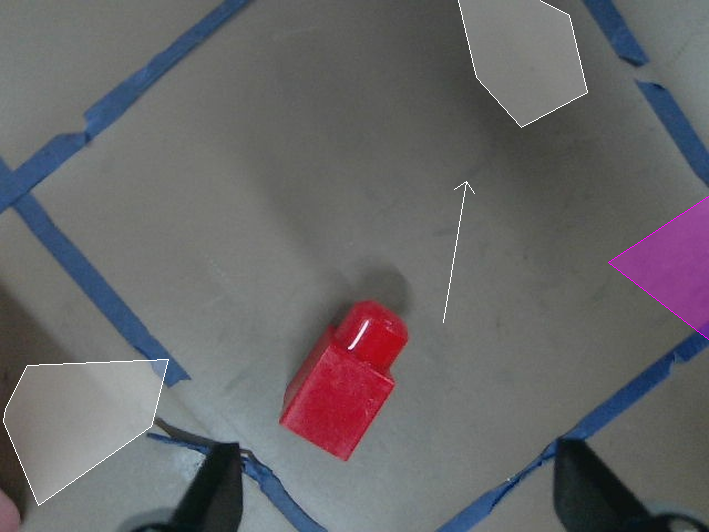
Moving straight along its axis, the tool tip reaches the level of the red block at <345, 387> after 3.7 cm.
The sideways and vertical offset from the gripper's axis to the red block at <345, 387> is 1.6 cm to the left and 0.7 cm up.
